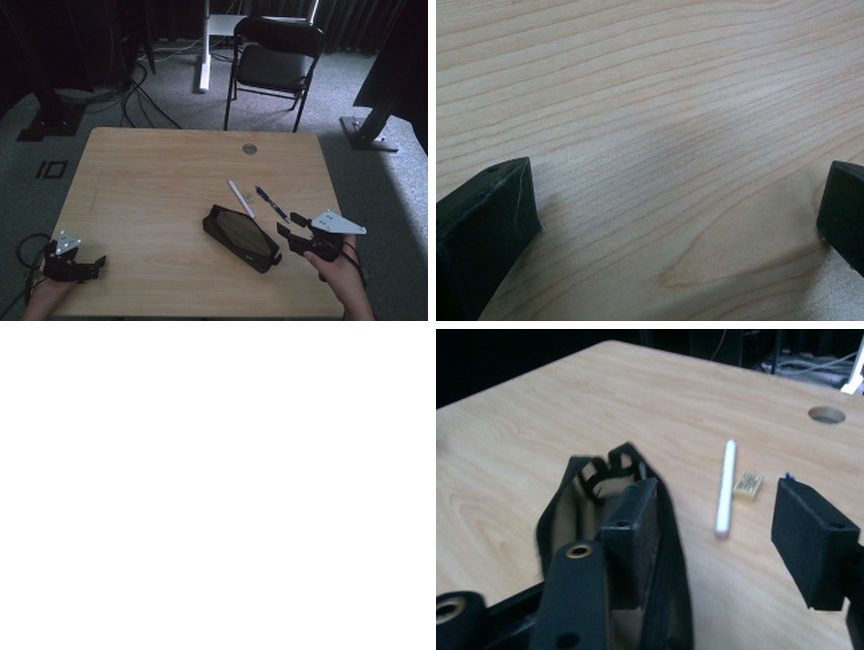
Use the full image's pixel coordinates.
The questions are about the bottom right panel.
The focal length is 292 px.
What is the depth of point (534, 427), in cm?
43.4
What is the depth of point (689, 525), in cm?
28.2
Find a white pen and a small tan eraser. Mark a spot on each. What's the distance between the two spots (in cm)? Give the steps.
White pen: pixel (725, 487), depth ~ 30.1 cm
Small tan eraser: pixel (749, 484), depth ~ 30.0 cm
Gap in the image plane ~ 2.5 cm
Depth gap = 30.1 - 30.0 = 0.1 cm
Straight-line distance = sqrt(gap in the image plane**2 + depth gap**2) = sqrt(2.5**2 + 0.1**2) = 2.5 cm
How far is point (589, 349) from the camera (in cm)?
67.4
